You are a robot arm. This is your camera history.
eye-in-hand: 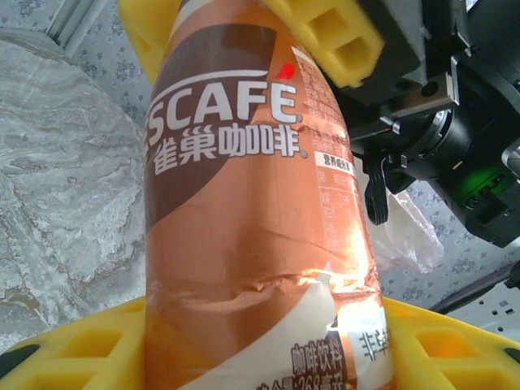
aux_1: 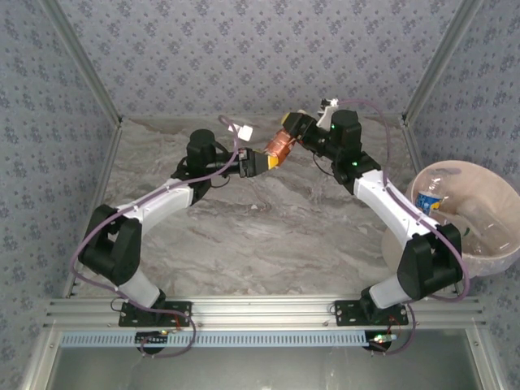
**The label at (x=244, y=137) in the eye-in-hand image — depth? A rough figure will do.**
0.07 m.

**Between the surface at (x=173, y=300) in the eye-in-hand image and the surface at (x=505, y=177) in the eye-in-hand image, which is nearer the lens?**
The surface at (x=173, y=300) in the eye-in-hand image.

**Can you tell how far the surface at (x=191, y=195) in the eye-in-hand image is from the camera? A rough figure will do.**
0.06 m.

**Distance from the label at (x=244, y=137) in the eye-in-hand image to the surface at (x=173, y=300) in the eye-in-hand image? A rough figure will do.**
0.03 m.

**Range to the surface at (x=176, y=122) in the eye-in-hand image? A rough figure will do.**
0.07 m.

